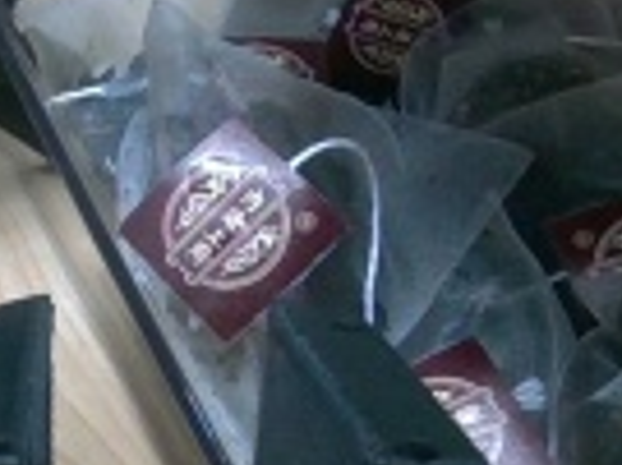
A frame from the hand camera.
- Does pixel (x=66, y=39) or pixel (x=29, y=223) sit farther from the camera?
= pixel (x=29, y=223)
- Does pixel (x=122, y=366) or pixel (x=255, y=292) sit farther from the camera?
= pixel (x=122, y=366)
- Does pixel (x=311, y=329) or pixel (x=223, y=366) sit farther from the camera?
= pixel (x=223, y=366)
